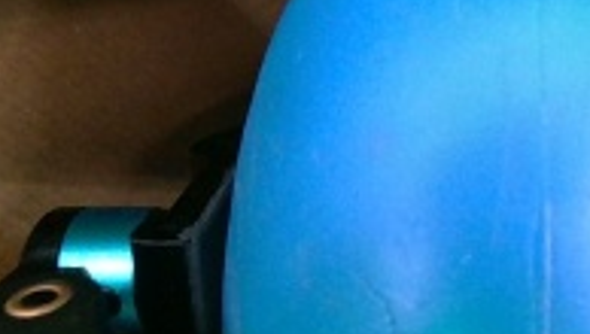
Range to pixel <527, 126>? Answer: 62mm
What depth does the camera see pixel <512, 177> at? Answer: 62mm
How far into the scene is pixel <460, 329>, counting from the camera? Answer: 61mm
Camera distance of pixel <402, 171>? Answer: 65mm
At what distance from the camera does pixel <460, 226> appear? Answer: 62mm
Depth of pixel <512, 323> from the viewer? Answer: 60mm
